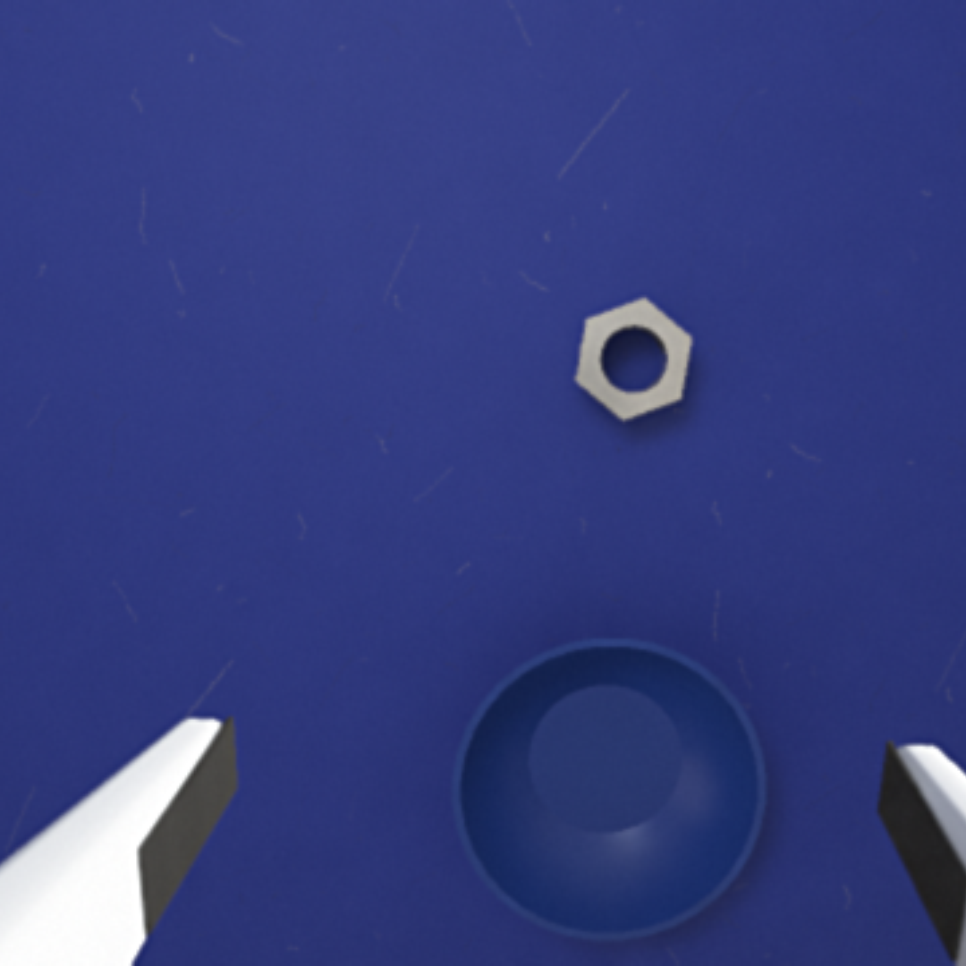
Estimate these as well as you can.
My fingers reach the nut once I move 3.5 cm right, 0.9 cm up and 25.6 cm forward.
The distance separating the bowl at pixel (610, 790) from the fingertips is 29.2 cm.
